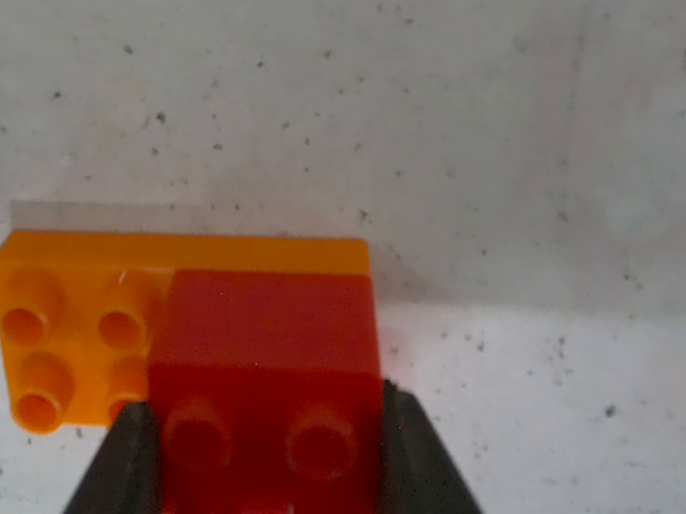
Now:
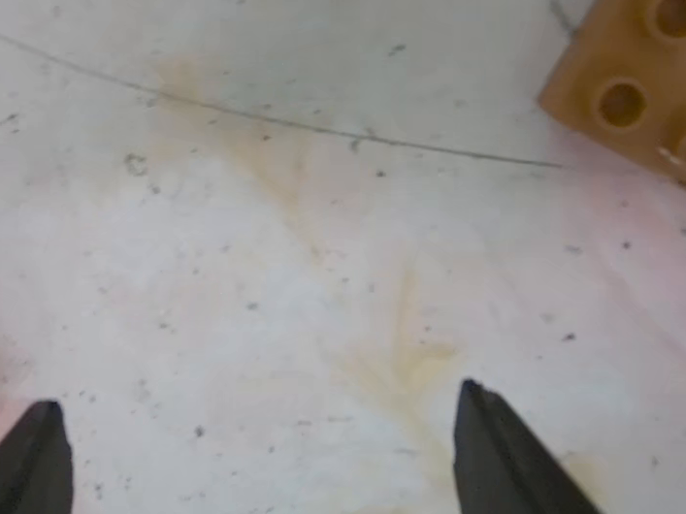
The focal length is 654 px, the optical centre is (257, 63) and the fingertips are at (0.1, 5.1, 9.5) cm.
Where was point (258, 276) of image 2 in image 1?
out of view
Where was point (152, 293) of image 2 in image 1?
[634, 234]
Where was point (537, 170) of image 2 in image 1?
out of view
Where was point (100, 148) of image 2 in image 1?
[656, 24]
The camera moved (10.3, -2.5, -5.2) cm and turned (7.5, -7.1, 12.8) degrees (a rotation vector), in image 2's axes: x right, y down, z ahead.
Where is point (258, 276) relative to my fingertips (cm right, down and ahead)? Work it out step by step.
Match in image 1: out of view, so can't triangulate
Estimated depth ≈ 14.2 cm
Right of the camera ≈ 0.0 cm
Down from the camera ≈ 4.3 cm
Offset = (right, down, depth) - fingertips = (0.0, 4.3, 14.2) - (0.1, 5.1, 9.5) = (-0.1, -0.8, 4.7) cm
Would the fingertips close on that exact spot? no
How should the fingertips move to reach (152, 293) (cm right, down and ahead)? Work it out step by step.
Match in image 1: (634, 234)
Lens distortion: small
With the camera's turn undone = (634, 234) rotated by (-7.5, 7.1, -12.8) degrees = (812, 238)
Shift in x = 812 - 152 = 660 px
Pixels from centre = 812 - 257 = 555 px
Depth = (focal length · move right - pixels from centre · move ahead) / shift = (654 · 10.3 - 555 · (-5.2)) / 660 = (6736.2 - (-2886)) / 660 = 9622.2 / 660 = 14.6 cm
Right of the camera ≈ -2.4 cm
Down from the camera ≈ 4.8 cm
Offset = (right, down, depth) - fingertips = (-2.4, 4.8, 14.6) - (0.1, 5.1, 9.5) = (-2.5, -0.3, 5.1) cm
Would the fingertips close on that exact spot? no
